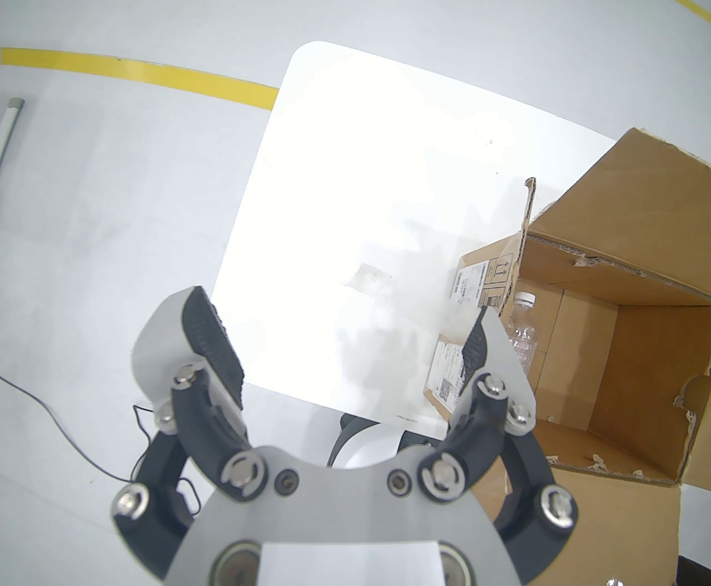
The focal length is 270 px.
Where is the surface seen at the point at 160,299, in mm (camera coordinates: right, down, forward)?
(-736, 16, 1033)

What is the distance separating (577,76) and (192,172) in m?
1.733

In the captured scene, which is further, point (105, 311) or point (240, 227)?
point (105, 311)

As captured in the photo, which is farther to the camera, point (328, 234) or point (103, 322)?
point (103, 322)

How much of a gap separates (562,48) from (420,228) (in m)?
1.480

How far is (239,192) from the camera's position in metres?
1.045

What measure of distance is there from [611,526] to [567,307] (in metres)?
0.307

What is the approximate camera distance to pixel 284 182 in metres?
0.433

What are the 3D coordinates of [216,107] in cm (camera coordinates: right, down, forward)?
(-53.2, -77.2, 104.9)

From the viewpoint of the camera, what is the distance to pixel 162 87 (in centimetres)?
104.6

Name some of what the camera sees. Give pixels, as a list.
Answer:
- clear bottle (522, 333)
- box (639, 222)

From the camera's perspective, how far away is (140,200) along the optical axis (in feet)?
3.404

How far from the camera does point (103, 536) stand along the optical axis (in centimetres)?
100.6

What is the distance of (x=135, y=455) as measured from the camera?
101.5 cm

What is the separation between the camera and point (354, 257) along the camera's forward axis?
1.423 feet

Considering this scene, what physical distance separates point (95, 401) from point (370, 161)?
1.377m

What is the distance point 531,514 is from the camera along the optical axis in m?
0.064

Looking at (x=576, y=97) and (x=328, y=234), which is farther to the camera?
(x=576, y=97)
